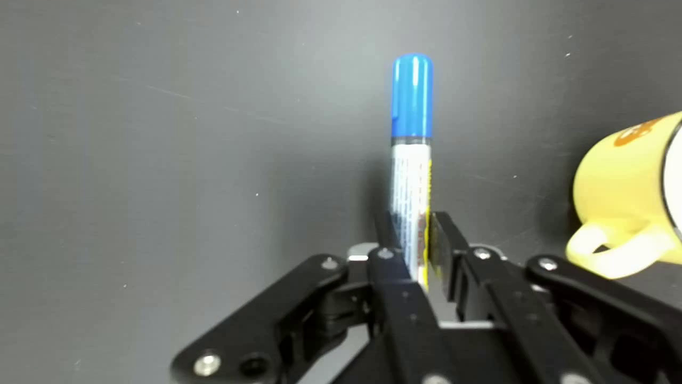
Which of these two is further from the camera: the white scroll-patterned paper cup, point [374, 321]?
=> No white scroll-patterned paper cup in this image.
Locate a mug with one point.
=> [618, 175]
